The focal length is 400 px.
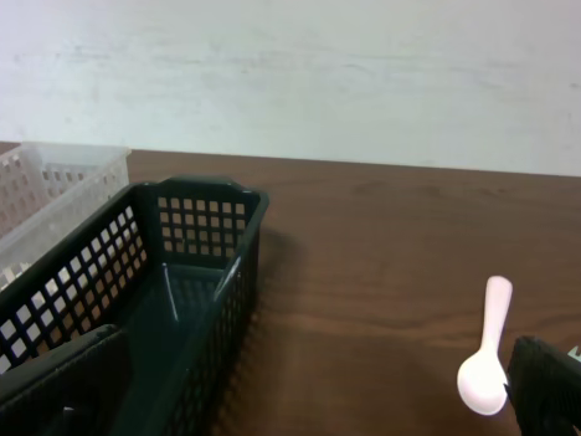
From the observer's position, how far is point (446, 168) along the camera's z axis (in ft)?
1.93

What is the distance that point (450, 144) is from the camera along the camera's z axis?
568 millimetres

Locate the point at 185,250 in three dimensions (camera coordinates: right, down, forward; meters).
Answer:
(-0.098, 0.030, 0.386)

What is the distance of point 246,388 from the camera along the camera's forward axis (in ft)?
0.92

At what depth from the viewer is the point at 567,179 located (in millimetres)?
553

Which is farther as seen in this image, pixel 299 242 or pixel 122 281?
pixel 299 242

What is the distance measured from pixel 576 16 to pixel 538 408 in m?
0.56

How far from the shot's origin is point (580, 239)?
0.42 metres

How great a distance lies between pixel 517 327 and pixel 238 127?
44.6cm

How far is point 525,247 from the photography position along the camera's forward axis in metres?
0.41

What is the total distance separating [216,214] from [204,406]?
0.536 feet

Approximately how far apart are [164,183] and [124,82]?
31.0 cm

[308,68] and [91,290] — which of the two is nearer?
[91,290]

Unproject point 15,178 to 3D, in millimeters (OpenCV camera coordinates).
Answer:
(-268, -39, 408)

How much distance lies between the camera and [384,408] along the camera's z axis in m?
0.26

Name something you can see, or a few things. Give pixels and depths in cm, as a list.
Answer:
- black container (171, 280): 37.8 cm
- spoon (488, 354): 29.6 cm

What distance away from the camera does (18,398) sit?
0.220ft

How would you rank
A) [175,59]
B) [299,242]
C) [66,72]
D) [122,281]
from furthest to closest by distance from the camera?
[66,72], [175,59], [299,242], [122,281]
